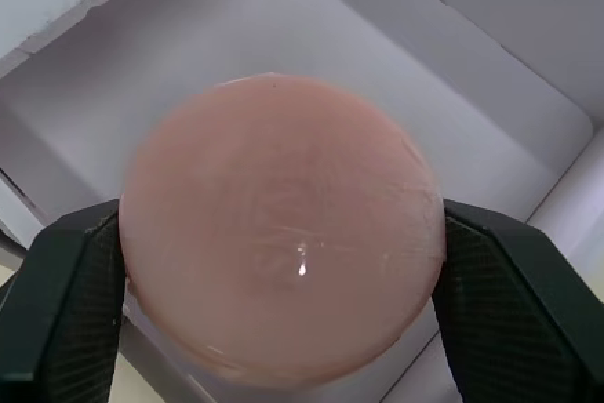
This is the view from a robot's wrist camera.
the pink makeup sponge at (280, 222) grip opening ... 5.4 centimeters.
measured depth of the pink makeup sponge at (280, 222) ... 8.6 centimeters.
